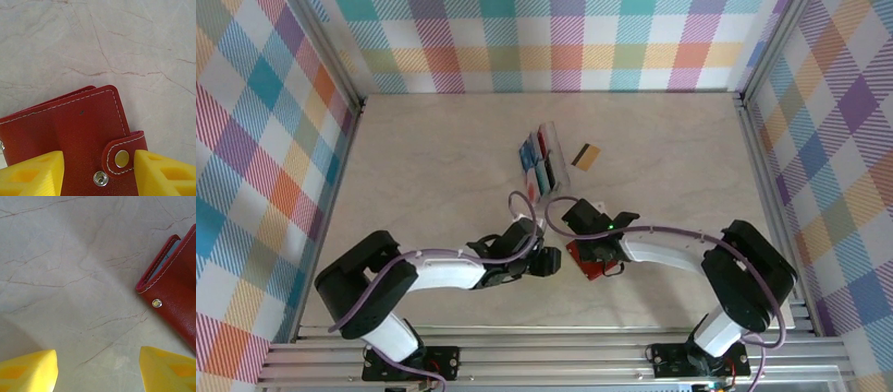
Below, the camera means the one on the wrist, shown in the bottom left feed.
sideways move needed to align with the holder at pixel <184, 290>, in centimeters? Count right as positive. 6.6
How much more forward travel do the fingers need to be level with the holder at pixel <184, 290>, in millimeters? 40
